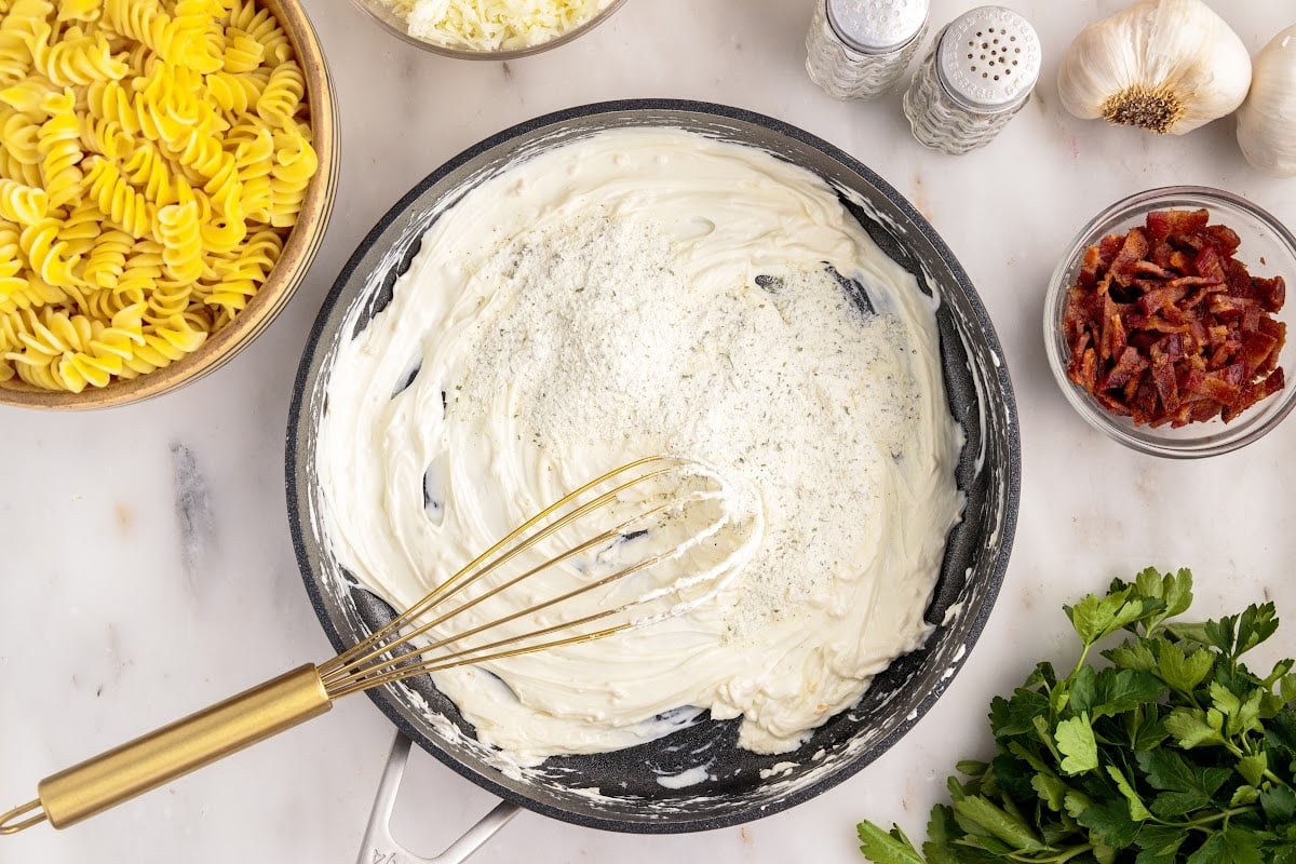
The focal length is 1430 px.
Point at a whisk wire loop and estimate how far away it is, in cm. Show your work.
Pixel: (490, 561)
Edges: (331, 693), (715, 495)
Apparent size = √((715 − 331)² + (693 − 495)²) = 432 px
Physical size ≈ 16.9 cm
Distance = focal length × physical size / apparent size = 1430 × 16.9 / 432 = 55.9 cm
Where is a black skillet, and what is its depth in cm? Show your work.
Pixel: (702, 738)
Edges: (480, 147), (842, 779)
Apparent size = √((842 − 480)² + (779 − 147)²) = 728 px
Physical size ≈ 29.7 cm
Distance = focal length × physical size / apparent size = 1430 × 29.7 / 728 = 58.3 cm
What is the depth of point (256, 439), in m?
0.603
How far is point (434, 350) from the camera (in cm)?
58.6
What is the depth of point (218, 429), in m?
0.604
